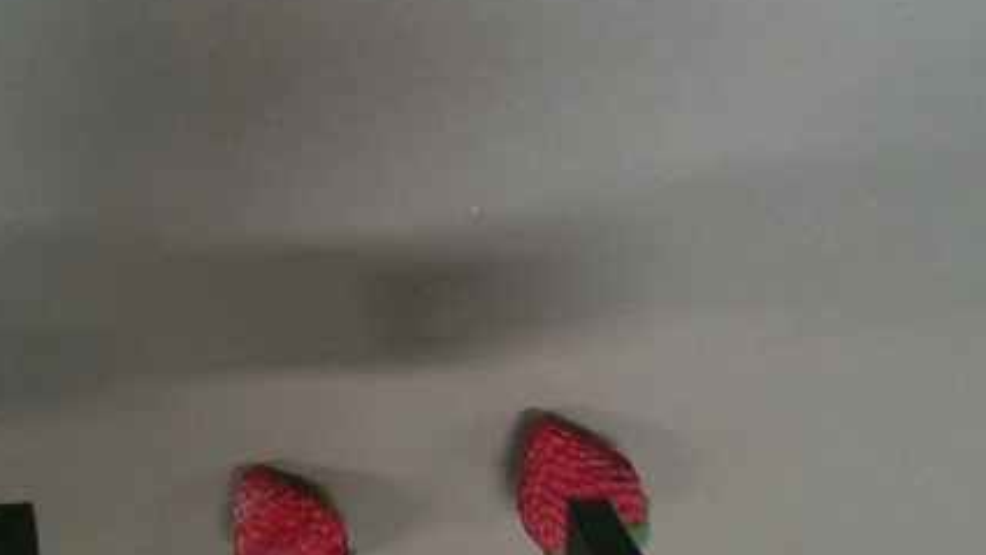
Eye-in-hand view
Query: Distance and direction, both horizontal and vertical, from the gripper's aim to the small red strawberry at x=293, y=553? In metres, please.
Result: Roughly 0.006 m left and 0.037 m down.
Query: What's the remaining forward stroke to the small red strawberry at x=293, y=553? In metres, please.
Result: About 0.055 m, forward only.
